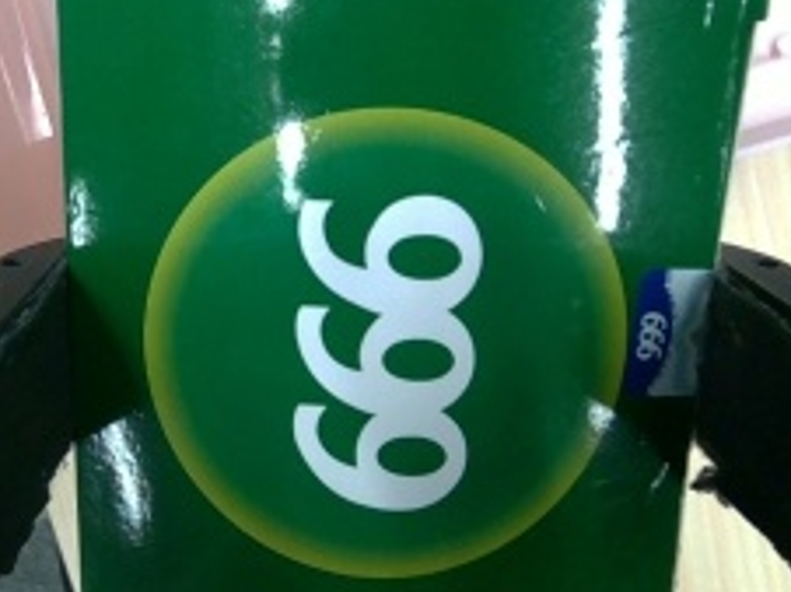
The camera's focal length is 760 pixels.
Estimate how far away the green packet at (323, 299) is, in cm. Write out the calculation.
True size ≈ 6.6 cm
Endpoints: (71, 299), (670, 299)
Size in the image = 670 − 71 = 599 px
Distance from the camera = focal length × true size ÷ size in the image = 760 × 6.6 ÷ 599 = 8.4 cm
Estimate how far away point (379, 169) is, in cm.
8.0
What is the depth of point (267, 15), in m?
0.08
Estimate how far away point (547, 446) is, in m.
0.09
